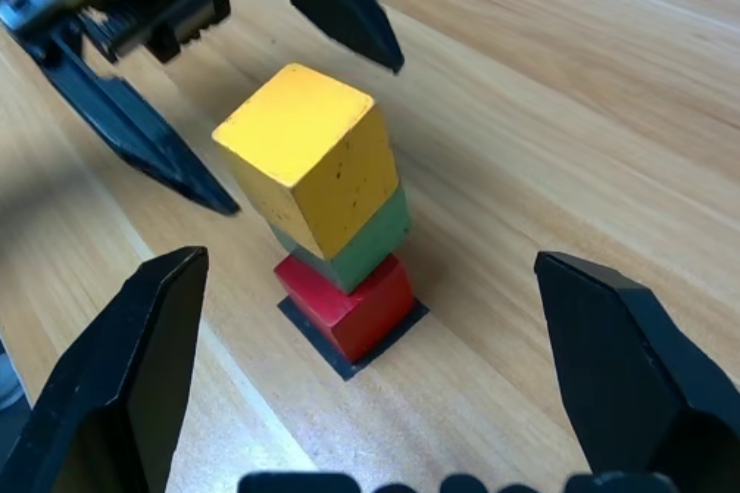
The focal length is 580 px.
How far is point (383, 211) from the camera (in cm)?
21.2
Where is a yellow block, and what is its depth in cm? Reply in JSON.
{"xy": [306, 144], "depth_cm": 17.6}
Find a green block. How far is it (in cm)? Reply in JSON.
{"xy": [384, 230], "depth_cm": 22.0}
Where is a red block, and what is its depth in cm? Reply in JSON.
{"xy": [355, 321], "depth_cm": 23.2}
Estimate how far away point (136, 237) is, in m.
0.325
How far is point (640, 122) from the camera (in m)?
0.284
